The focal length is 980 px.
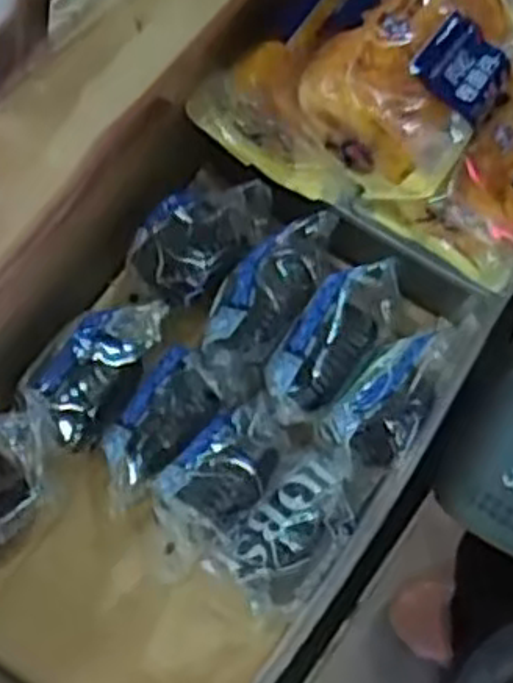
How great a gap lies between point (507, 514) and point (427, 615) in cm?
96.3

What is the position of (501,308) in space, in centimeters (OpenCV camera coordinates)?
(12.6, -1.7, 49.9)

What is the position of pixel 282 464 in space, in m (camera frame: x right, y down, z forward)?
(0.014, 0.064, 0.512)

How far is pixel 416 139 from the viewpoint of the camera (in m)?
0.480

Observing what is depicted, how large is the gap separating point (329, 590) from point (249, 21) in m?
0.296

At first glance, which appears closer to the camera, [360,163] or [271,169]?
[360,163]

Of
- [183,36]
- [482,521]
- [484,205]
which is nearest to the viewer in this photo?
[482,521]

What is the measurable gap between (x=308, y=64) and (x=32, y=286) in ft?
0.586

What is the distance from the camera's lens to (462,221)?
0.490m

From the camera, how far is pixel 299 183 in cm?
53.4

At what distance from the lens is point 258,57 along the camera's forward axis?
19.76 inches

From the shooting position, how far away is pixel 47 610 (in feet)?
1.702

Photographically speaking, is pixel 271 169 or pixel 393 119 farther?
pixel 271 169

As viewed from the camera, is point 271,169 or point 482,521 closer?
point 482,521

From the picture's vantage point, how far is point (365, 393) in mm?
499

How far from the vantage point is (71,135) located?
0.421m

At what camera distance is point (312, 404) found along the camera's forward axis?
0.516 meters

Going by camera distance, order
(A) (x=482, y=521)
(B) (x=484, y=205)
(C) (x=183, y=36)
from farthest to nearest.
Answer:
1. (B) (x=484, y=205)
2. (C) (x=183, y=36)
3. (A) (x=482, y=521)

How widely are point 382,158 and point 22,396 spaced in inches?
8.43

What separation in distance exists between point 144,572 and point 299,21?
302mm

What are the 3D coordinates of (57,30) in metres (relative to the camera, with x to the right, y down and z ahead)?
(-0.087, -0.136, 0.434)

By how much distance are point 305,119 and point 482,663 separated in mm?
289

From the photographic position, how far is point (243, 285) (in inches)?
20.04
